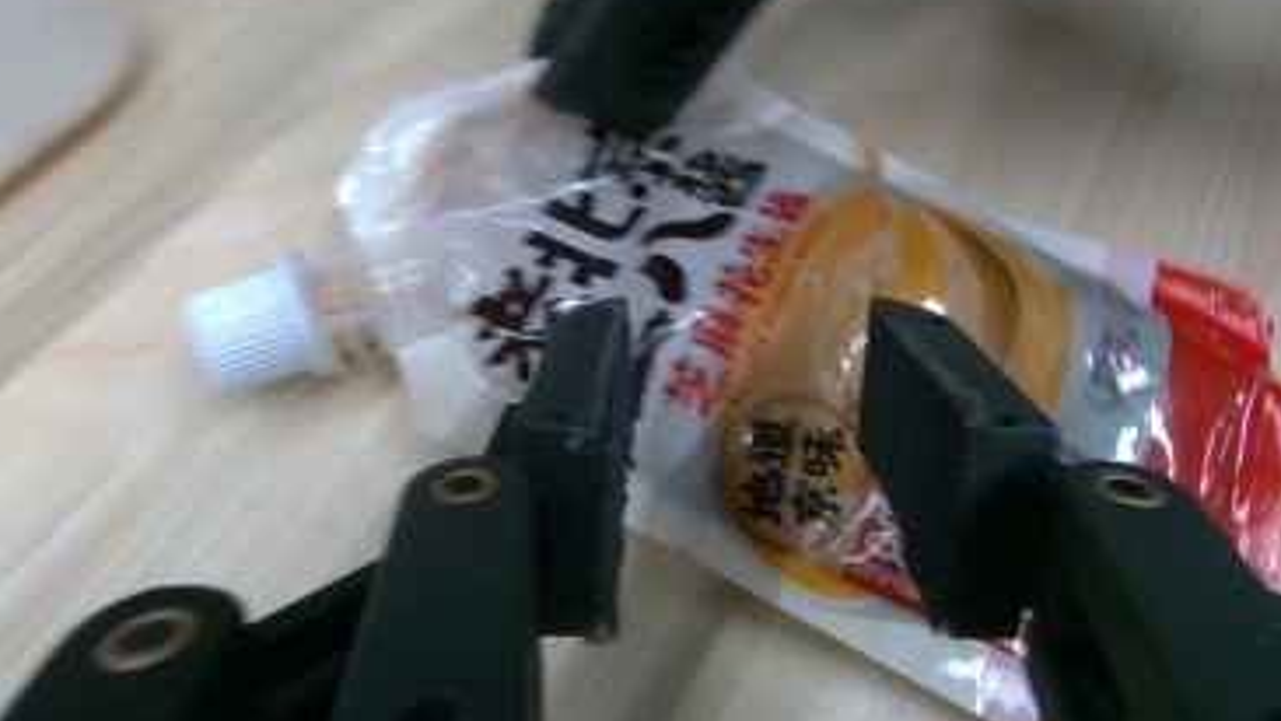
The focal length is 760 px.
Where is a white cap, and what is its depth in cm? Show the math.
Position in the image: (257, 330)
Opposite edges: (240, 281), (277, 379)
Size in pixels = √((277 − 240)² + (379 − 281)²) = 105 px
Physical size ≈ 1.7 cm
Depth = focal length × physical size ÷ size in pixels = 760 × 1.7 ÷ 105 = 12.3 cm
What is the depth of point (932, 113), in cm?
17.0
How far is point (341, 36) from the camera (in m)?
0.17
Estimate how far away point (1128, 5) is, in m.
0.19
